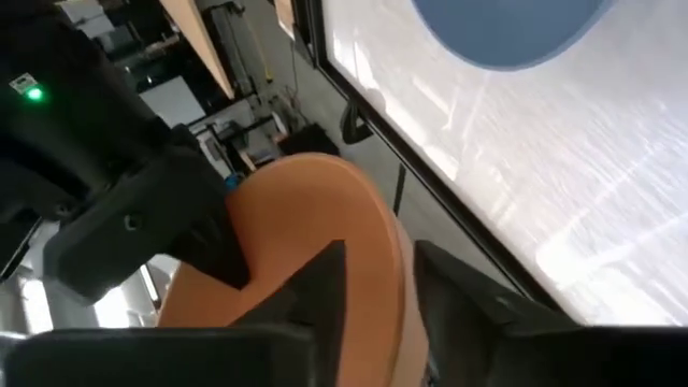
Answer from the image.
Need the closer of the spot at (444, 364) and the spot at (499, 30) to the camera. the spot at (444, 364)
From this vantage point, how far off is the spot at (624, 82), in centimetres? 22.3 cm
Give the depth of the spot at (586, 39) relative to the camera. Use centimetres. 22.9 cm
Estimate the camera's range to the spot at (448, 162). Use centimetres. 46.6 cm
I want to know how far the spot at (418, 118) is from the camera. Use centimetres. 47.6 cm
From the spot at (418, 118), how far is the spot at (444, 364), in centimetres? 42.9 cm
For this image, determine the depth of the spot at (624, 77). Use centimetres. 22.2 cm
